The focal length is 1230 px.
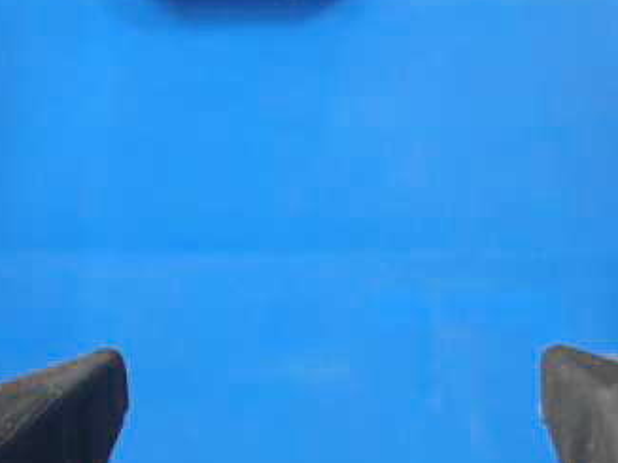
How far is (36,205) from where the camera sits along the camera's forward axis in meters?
0.56

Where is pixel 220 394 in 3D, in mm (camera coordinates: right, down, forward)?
(-36, 65, 494)

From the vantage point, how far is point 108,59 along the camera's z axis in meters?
0.63

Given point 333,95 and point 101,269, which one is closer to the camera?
point 101,269

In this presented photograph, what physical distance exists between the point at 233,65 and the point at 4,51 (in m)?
0.12

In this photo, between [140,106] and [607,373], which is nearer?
[607,373]

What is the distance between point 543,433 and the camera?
0.48 m

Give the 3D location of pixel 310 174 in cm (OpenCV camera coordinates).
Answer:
(0.1, -2.6, 58.0)

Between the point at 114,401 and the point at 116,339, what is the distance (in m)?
0.36

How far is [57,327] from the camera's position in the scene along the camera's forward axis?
0.52 meters

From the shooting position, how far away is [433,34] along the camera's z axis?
2.129 ft

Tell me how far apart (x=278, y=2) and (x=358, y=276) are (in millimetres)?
194

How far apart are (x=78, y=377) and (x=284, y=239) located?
1.363 feet

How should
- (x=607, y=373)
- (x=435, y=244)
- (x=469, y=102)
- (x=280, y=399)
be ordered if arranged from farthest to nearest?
(x=469, y=102) → (x=435, y=244) → (x=280, y=399) → (x=607, y=373)

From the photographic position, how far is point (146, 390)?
0.49m

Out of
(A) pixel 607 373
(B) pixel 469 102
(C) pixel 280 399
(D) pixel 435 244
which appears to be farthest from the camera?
(B) pixel 469 102

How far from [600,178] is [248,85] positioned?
0.18m

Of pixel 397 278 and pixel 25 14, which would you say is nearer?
pixel 397 278

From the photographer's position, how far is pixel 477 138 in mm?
598

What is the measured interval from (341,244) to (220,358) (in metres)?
0.08

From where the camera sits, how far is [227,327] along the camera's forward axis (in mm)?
518

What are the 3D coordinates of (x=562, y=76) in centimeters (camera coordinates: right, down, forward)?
(12.8, -7.8, 62.8)

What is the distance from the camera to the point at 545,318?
523 millimetres
